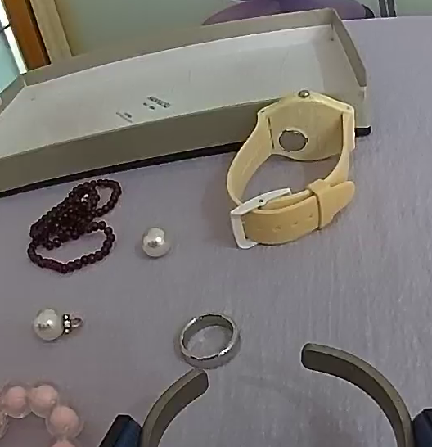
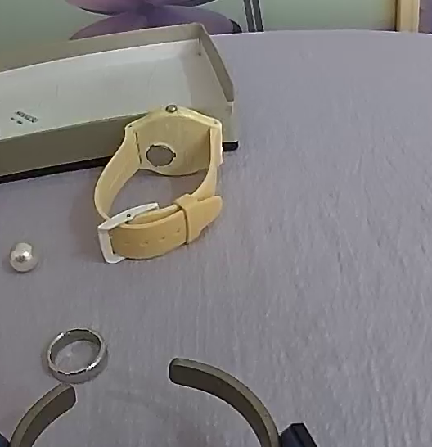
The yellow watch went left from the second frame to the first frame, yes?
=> no
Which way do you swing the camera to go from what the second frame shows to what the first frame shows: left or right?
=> left
